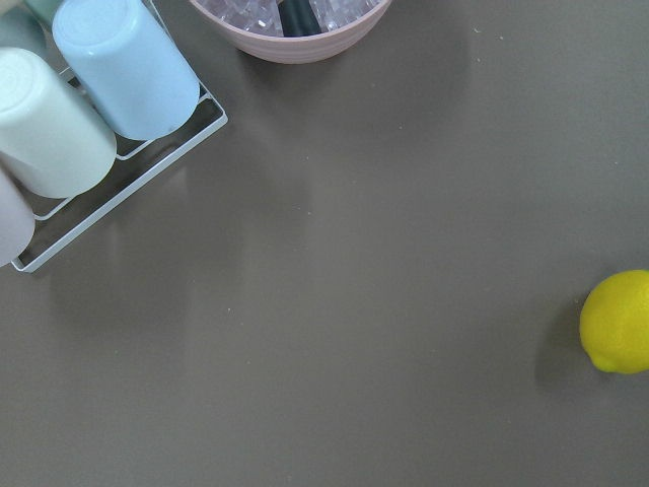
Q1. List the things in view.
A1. Pastel cups, a rack, a pink bowl with clear ice-like pieces, a dark-handled item, a lemon

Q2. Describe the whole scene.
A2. A grey surface is seen from above, with a rack of pastel cups at the upper left and a pink bowl of clear, ice-like pieces at the top. A lemon sits at the right edge, and most of the surface is empty.

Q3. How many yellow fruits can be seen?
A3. There is one yellow fruit.

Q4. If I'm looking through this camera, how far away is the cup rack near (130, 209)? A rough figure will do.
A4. About 42 centimetres.

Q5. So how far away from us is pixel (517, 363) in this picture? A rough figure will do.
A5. About 41 centimetres.

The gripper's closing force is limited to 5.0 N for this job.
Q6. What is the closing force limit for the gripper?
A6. 5.0 N

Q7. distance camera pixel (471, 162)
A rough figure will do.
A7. About 43 centimetres.

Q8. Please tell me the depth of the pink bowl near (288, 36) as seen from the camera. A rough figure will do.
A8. About 37 centimetres.

